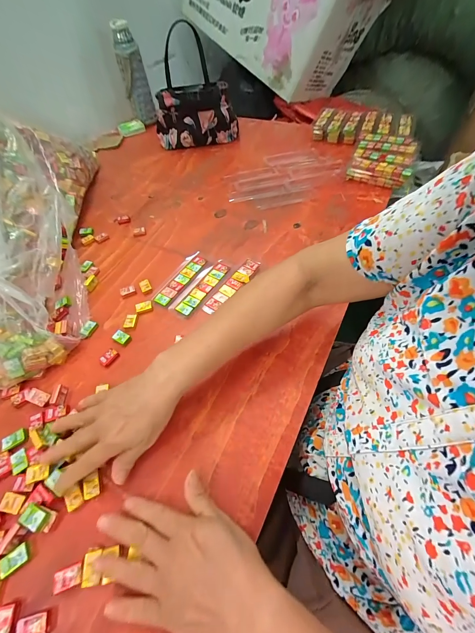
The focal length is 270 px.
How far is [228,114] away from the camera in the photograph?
70.5 cm

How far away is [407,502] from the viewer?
0.185 metres

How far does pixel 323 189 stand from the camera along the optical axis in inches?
22.80

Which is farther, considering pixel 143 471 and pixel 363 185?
pixel 363 185

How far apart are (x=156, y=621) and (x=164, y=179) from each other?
75.6cm

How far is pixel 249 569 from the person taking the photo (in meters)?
0.220

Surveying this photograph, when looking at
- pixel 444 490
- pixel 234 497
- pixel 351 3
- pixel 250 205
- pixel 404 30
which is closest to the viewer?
pixel 444 490

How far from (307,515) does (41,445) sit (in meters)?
0.334

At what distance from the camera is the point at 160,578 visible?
233mm

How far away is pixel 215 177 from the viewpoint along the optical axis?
25.84 inches

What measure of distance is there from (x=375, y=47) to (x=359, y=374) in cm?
131.6

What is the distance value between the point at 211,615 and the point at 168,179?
749 mm

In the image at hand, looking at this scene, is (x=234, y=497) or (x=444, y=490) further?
(x=234, y=497)

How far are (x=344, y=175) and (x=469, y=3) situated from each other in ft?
2.443

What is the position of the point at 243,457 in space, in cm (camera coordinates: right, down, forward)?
(0.7, 16.2, 30.6)

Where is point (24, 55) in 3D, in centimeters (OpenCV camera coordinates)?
(-83.6, -102.6, 104.5)

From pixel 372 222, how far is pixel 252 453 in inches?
10.86

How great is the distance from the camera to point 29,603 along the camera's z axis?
0.812 ft

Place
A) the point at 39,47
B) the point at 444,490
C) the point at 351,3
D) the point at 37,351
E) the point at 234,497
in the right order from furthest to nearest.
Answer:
the point at 39,47 → the point at 351,3 → the point at 37,351 → the point at 234,497 → the point at 444,490

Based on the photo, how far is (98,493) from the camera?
11.41 inches

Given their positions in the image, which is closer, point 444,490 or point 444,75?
point 444,490

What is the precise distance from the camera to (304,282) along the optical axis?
30.5 centimetres

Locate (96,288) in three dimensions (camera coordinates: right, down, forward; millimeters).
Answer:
(-249, -49, 470)
